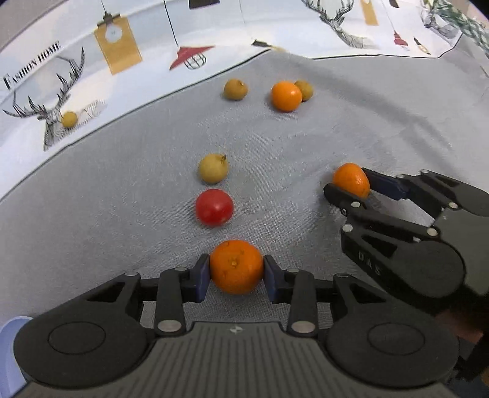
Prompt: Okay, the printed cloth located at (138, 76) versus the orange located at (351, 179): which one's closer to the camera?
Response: orange

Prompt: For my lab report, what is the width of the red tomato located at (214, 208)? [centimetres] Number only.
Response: 3.1

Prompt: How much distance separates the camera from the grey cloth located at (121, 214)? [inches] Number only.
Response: 7.5

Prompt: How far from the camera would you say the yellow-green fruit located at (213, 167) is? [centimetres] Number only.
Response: 19.1

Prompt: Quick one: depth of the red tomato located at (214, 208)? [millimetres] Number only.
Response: 172

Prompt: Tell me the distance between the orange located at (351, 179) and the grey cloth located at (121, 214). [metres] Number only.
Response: 0.206

